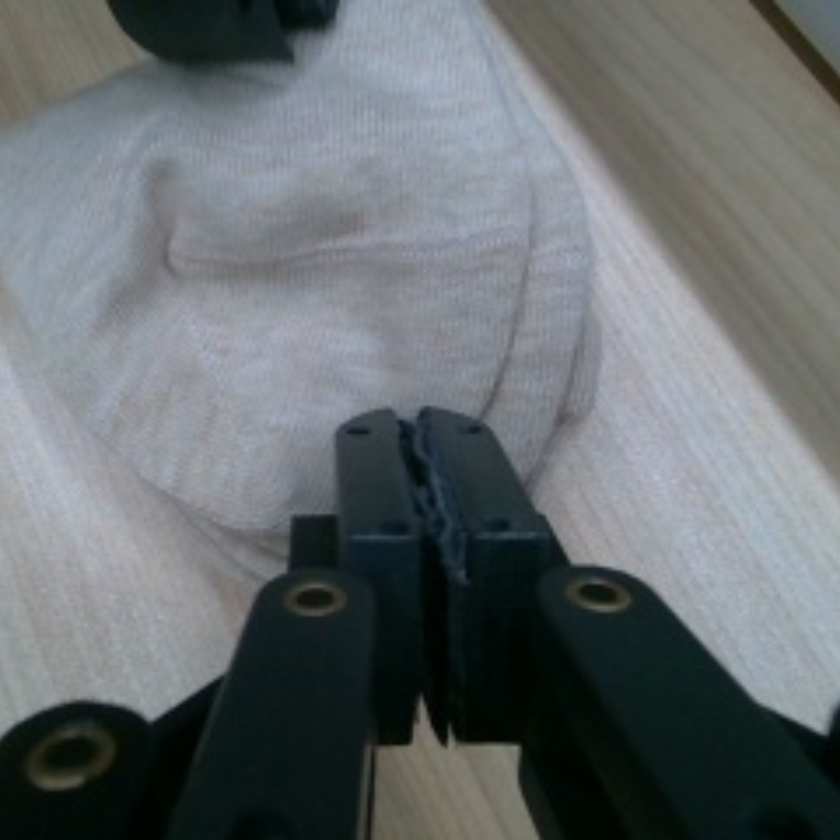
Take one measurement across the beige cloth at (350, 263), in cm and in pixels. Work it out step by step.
Actual span ≈ 6.9 cm
Endpoints: (48, 359), (575, 192)
Apparent span = sqrt((575 - 48)^2 + (359 - 192)^2) = 553 px
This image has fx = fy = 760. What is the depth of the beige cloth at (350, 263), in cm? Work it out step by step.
Depth = focal length * actual span / apparent span = 760 * 6.9 / 553 = 9.5 cm
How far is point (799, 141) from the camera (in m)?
0.137
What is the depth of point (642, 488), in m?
0.120
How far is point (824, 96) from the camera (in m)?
0.139
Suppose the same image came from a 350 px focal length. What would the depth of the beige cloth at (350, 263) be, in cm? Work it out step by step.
Depth = focal length * actual span / apparent span = 350 * 6.9 / 553 = 4.4 cm
